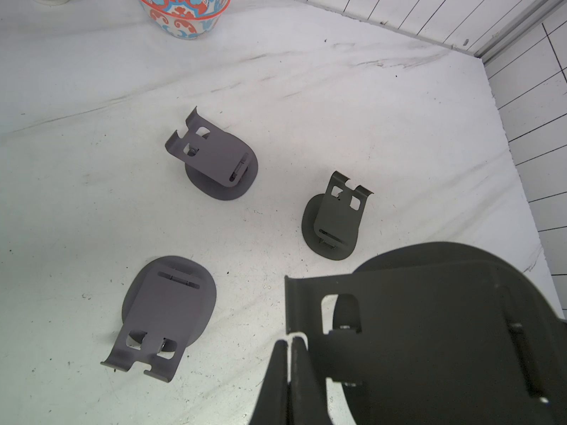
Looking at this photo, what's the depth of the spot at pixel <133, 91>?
around 0.276 metres

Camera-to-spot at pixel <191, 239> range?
around 0.258 metres

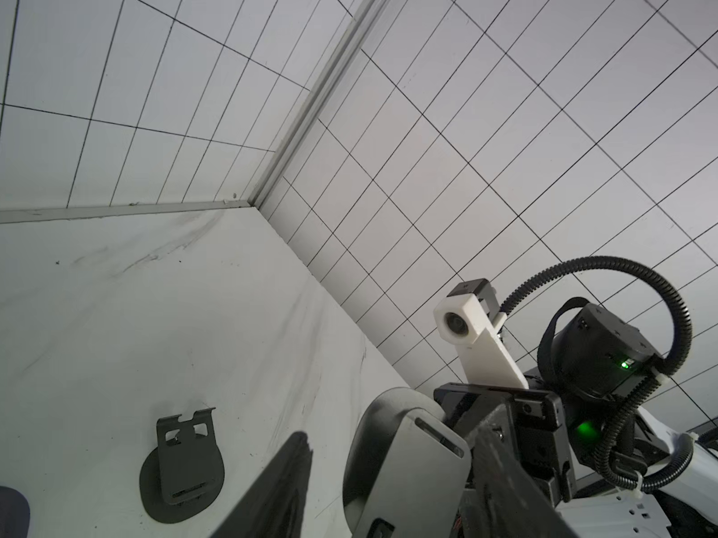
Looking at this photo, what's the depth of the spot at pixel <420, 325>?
around 0.717 metres

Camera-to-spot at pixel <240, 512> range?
around 0.063 metres

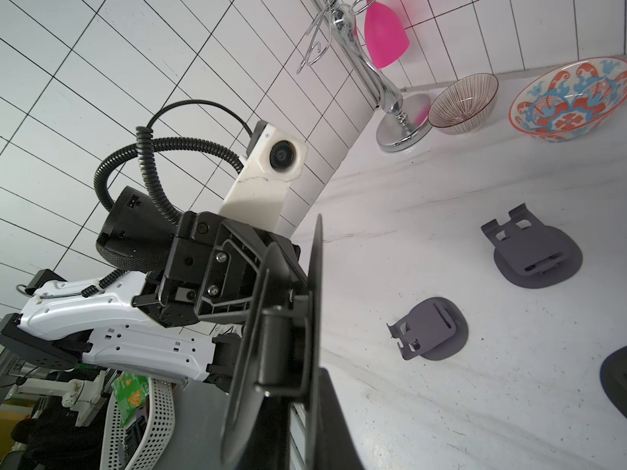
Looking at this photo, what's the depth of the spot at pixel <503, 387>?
around 0.323 metres

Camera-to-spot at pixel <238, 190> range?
around 0.188 metres

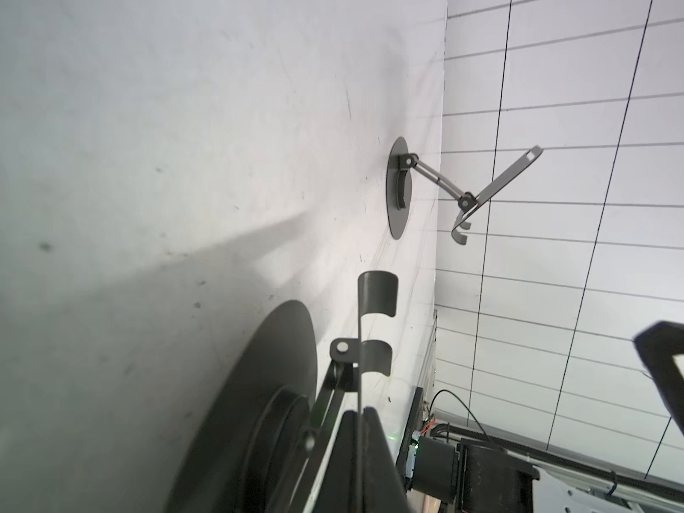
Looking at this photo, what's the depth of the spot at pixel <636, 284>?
around 0.465 metres

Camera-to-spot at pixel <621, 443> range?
around 0.561 metres

